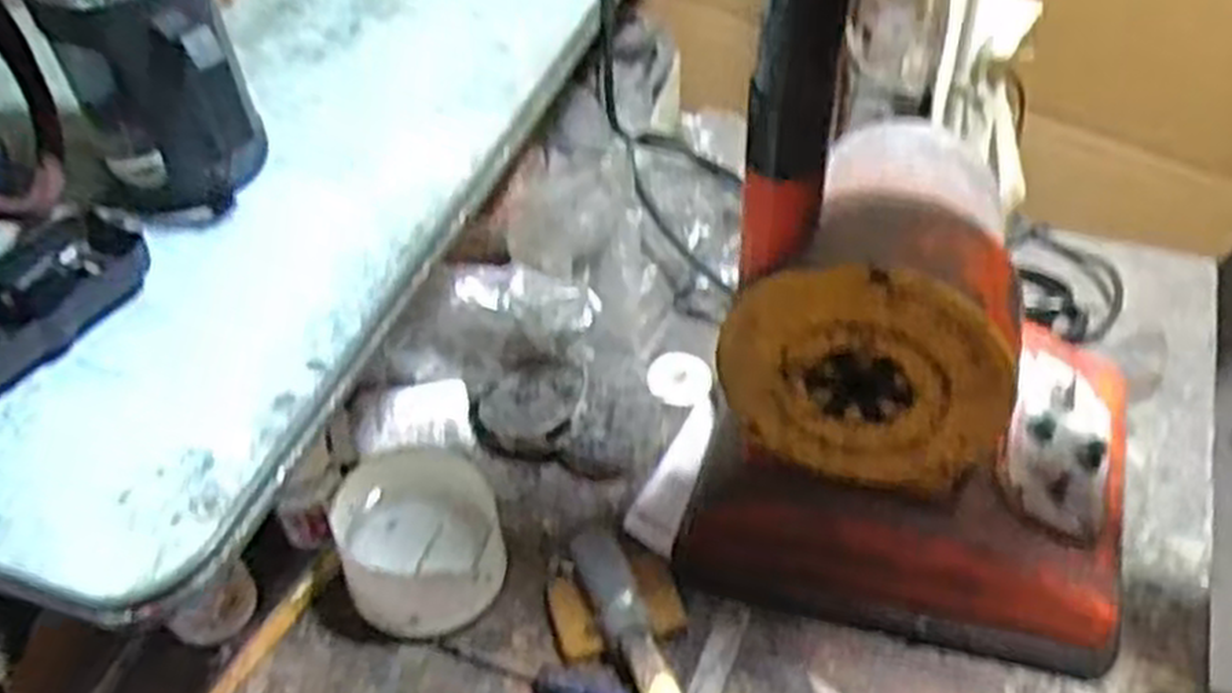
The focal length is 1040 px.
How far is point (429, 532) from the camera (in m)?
0.562
